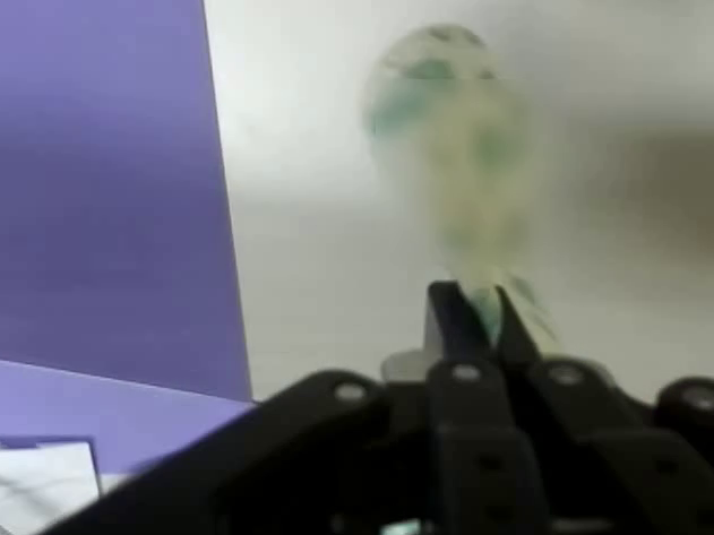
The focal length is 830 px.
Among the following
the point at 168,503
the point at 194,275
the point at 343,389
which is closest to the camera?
the point at 168,503

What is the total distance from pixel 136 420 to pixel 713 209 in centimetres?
29.8

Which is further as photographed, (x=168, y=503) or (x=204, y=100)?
(x=204, y=100)

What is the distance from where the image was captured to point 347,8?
0.345 metres

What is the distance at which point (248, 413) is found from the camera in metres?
0.116

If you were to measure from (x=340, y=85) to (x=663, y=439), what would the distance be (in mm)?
276

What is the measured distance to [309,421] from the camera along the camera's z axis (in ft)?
0.371

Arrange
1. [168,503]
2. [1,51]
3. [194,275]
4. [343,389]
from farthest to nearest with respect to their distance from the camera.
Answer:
[194,275]
[1,51]
[343,389]
[168,503]

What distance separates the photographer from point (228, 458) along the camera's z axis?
0.104 meters

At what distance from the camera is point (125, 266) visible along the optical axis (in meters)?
0.391

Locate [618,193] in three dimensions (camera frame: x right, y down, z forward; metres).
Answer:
(0.118, -0.034, 0.383)

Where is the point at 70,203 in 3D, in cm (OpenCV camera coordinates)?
(-13.2, -3.0, 37.8)

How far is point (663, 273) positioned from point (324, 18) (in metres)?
0.199

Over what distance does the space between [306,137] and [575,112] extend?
119 mm

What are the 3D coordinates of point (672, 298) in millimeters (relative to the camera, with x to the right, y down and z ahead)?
(151, 14, 405)

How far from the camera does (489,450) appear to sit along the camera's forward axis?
102 mm

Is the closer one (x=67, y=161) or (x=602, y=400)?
(x=602, y=400)

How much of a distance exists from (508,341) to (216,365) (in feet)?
0.950

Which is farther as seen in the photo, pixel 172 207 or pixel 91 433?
pixel 91 433

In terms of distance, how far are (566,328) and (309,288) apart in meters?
0.127

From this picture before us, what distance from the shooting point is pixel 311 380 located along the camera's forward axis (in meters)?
0.124

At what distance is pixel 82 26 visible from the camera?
34.6 centimetres

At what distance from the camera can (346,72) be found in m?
0.356
